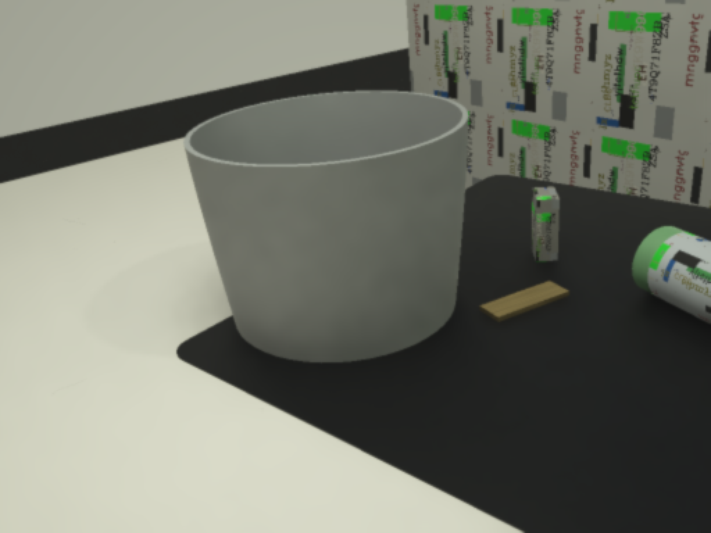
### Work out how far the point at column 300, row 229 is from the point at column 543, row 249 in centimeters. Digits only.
24.4

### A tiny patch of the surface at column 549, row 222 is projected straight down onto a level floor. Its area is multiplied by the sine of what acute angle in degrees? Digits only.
0

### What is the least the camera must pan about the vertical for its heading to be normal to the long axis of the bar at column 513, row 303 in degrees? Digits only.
28

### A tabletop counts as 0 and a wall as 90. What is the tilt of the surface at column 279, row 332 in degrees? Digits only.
84

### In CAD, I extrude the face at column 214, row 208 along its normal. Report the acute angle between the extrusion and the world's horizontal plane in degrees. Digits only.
5

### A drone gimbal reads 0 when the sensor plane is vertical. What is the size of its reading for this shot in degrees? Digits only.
25

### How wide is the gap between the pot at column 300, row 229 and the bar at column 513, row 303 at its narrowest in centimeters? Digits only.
1.9

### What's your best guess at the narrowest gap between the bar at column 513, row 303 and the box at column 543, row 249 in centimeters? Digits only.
4.2

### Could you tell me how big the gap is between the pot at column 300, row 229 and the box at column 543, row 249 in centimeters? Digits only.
7.2

